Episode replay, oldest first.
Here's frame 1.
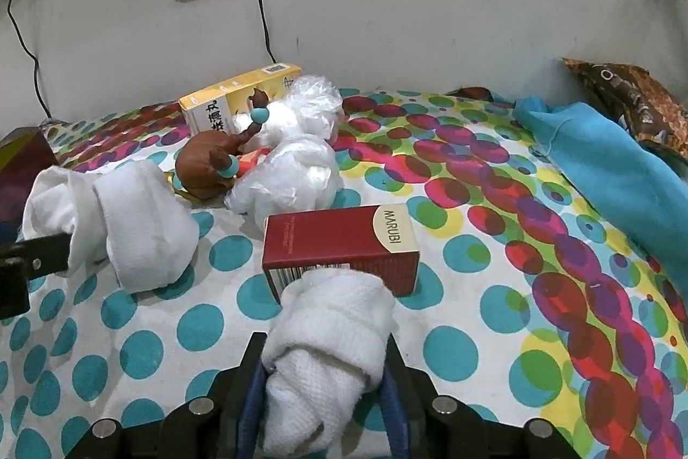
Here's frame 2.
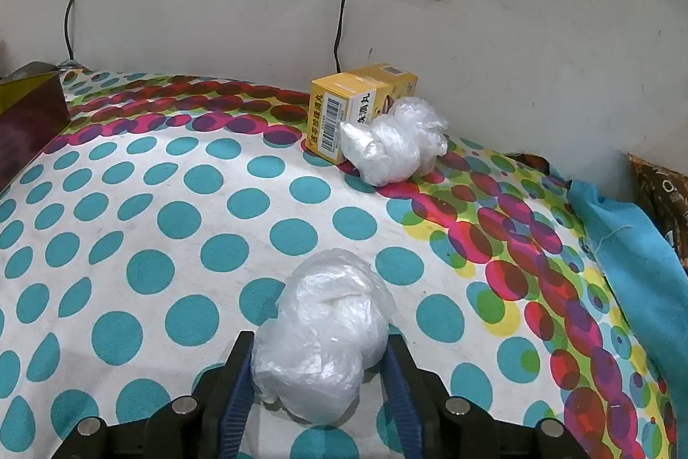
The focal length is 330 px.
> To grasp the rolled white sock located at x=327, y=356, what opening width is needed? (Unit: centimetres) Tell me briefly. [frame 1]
About 3.4 centimeters, judging by the image.
